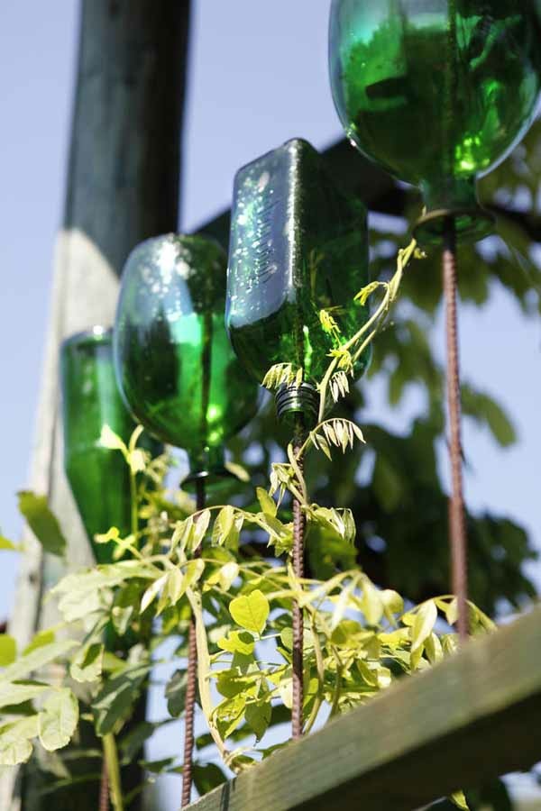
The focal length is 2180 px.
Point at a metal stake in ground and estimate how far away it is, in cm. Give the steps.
Pixel: (453, 430)
Endpoints: (450, 217), (461, 635)
Size in the image = √((461 − 450)² + (635 − 217)²) = 418 px
Real size ≈ 26.5 cm
Distance from the camera = focal length × real size ÷ size in the image = 2180 × 26.5 ÷ 418 = 138.2 cm
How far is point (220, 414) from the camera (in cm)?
194.9
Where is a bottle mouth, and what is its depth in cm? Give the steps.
Pixel: (462, 221)
Endpoints: (413, 229), (495, 220)
Size in the image = √((495 − 413)² + (229 − 220)²) = 82 px
Real size ≈ 5.7 cm
Distance from the camera = focal length × real size ÷ size in the image = 2180 × 5.7 ÷ 82 = 151.5 cm
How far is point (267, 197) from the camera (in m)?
1.741
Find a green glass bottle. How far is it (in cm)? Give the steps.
Pixel: (293, 266)
Endpoints: (293, 141), (296, 409)
Size in the image = √((296 − 293)² + (409 − 141)²) = 268 px
Real size ≈ 21.0 cm
Distance from the camera = focal length × real size ÷ size in the image = 2180 × 21.0 ÷ 268 = 170.8 cm
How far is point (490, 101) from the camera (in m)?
1.547
